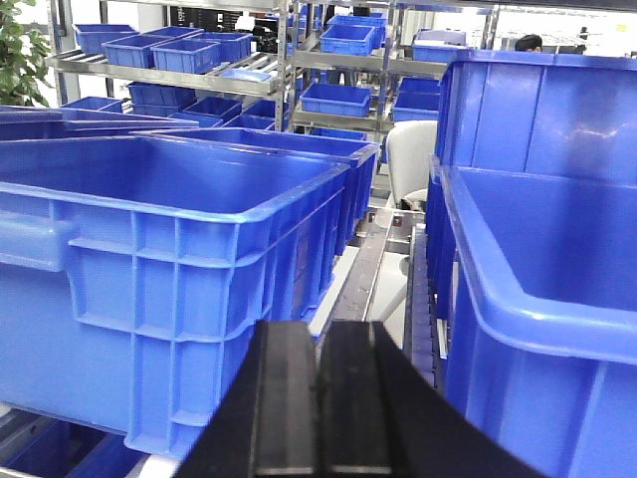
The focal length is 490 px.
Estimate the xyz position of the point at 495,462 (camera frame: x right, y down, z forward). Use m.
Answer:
(0.024, 0.033, 0.069)

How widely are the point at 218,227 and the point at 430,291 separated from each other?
0.464 meters

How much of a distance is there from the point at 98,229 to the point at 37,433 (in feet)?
0.665

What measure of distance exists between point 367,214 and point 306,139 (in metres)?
0.219

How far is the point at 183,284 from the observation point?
0.936 ft

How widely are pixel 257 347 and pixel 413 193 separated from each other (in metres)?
1.527

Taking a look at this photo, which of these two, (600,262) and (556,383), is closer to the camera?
(556,383)

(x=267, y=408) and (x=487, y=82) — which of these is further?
(x=487, y=82)

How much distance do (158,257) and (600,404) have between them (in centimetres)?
22.6

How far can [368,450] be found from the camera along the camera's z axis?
7.5 centimetres

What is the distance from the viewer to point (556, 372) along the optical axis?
200 mm

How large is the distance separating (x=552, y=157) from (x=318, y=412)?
60.1cm

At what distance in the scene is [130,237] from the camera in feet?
0.930

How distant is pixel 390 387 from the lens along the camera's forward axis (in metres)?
0.089

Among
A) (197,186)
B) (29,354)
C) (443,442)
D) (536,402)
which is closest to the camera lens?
(443,442)

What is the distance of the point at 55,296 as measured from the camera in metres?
0.305

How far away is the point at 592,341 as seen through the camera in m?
0.183

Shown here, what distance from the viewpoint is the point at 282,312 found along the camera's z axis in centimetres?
40.3

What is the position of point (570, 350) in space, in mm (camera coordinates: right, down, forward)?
(94, 48, 186)

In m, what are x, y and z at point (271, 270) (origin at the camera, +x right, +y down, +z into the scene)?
(-0.034, 0.034, 0.344)

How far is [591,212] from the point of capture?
23.19 inches

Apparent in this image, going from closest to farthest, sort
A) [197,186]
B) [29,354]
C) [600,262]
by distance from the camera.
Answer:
[29,354], [600,262], [197,186]
